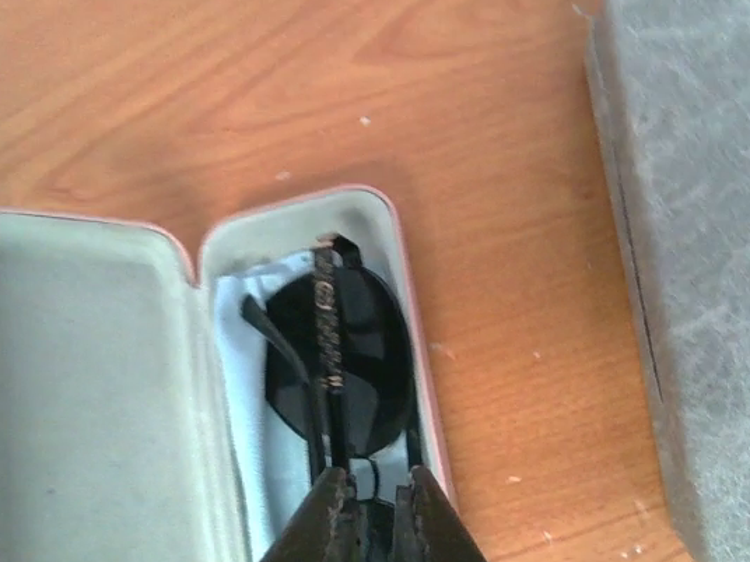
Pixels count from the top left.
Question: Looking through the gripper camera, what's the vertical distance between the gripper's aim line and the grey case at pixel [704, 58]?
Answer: The grey case at pixel [704, 58] is 6.5 cm up.

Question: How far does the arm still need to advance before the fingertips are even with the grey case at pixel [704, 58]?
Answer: 8.4 cm in the pointing direction.

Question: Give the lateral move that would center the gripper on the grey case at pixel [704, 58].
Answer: That's 8.3 cm to the right.

